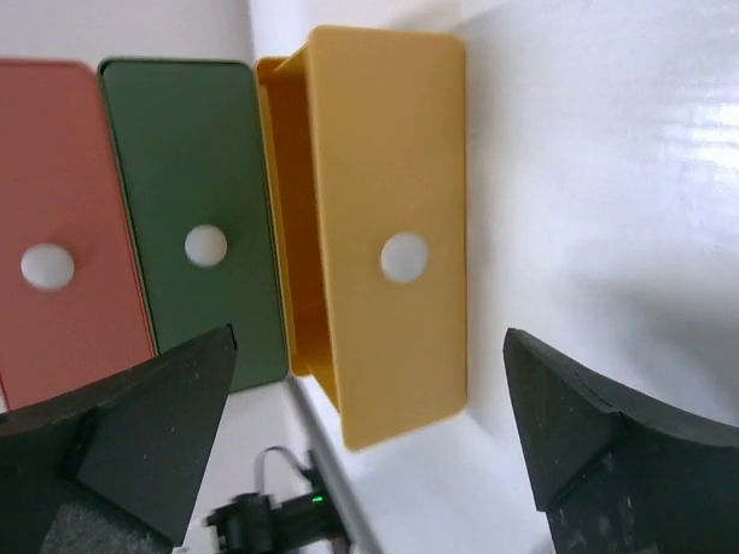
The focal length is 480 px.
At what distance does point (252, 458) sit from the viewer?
0.932 metres

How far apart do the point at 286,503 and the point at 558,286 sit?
22.62 inches

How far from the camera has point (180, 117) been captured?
0.242 m

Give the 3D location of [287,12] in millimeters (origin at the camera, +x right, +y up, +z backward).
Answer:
(-80, 260, -465)

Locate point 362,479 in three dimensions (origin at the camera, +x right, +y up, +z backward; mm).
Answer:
(-7, -203, -472)

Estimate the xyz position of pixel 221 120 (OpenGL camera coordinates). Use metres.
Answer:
(-0.077, 0.082, -0.250)

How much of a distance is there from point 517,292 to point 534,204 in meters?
0.039

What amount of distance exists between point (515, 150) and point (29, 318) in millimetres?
241

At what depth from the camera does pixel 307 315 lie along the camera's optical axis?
318 millimetres

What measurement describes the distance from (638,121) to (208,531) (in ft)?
2.130

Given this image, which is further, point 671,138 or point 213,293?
point 213,293

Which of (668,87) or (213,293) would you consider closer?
(668,87)

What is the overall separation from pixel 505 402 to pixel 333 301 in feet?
0.302

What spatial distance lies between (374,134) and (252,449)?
0.862 m

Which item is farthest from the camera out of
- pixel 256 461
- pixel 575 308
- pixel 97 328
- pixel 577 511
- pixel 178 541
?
pixel 256 461

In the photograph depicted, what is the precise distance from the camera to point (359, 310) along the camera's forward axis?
21.0 cm

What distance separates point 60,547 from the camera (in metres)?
0.075

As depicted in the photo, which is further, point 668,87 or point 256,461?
point 256,461

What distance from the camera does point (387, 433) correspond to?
0.761 feet

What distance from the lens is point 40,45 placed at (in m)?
0.632

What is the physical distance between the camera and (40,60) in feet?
0.709

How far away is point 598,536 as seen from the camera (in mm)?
82

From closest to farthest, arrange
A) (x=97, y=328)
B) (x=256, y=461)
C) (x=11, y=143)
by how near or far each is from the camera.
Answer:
1. (x=11, y=143)
2. (x=97, y=328)
3. (x=256, y=461)
